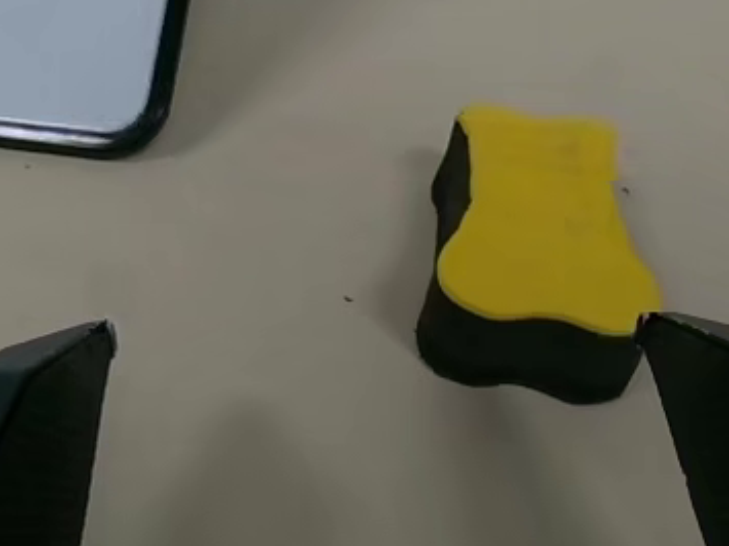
Could you check if pixel (x=469, y=415) is closer to the camera than 0.07 metres?
=> no
Determine the distance from pixel (x=522, y=335) to the eraser at (x=539, y=249).
=> Approximately 0.019 metres.
Is the camera more than 0.3 metres away from the eraser at (x=539, y=249)?
=> no
Compute the depth of pixel (x=495, y=538) in camera coordinates.
=> Roughly 0.127 metres.
I'd like to know the distance between pixel (x=399, y=413) and pixel (x=52, y=288).
=> It comes to 0.070 metres.
depth of pixel (x=522, y=335)
=> Looks like 0.138 metres.
